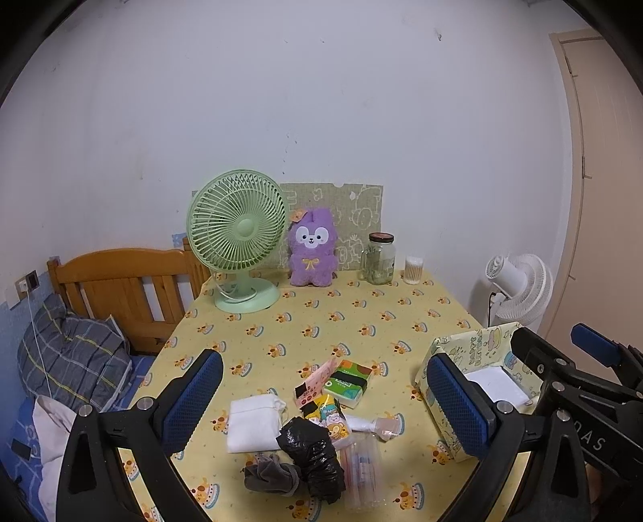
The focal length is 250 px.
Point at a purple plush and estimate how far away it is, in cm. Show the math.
Location: (313, 236)
Endpoints: (312, 209), (313, 285)
Size in pixels = √((313 − 312)² + (285 − 209)²) = 76 px
Actual size ≈ 21.8 cm
Distance from the camera = focal length × actual size ÷ size in pixels = 250 × 21.8 ÷ 76 = 71.7 cm
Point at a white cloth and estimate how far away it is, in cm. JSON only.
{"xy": [255, 417], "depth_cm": 27.6}
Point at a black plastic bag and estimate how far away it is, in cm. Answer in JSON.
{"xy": [302, 439], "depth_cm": 21.7}
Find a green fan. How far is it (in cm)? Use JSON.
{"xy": [237, 214], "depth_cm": 44.1}
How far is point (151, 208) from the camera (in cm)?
65.0
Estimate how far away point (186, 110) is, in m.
0.541
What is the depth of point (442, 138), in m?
0.651
